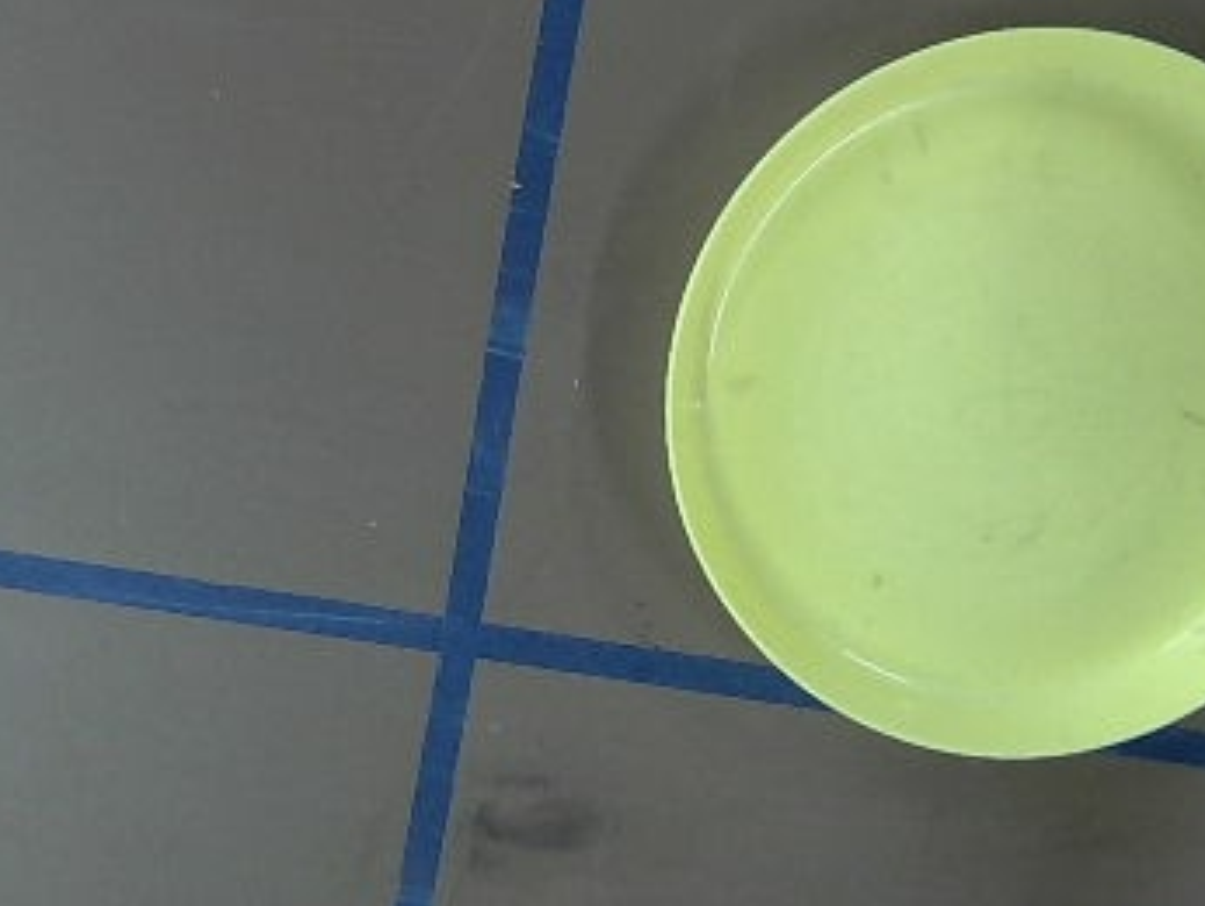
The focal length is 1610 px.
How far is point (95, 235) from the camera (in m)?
0.407
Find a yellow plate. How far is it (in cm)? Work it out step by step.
Location: (1036, 353)
Endpoints: (1030, 29), (1030, 754)
Span in the image = 754 − 29 = 725 px
Physical span ≈ 18.4 cm
Depth = focal length × physical span ÷ span in the image = 1610 × 18.4 ÷ 725 = 40.9 cm
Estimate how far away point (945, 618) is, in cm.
41.8
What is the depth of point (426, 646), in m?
0.423
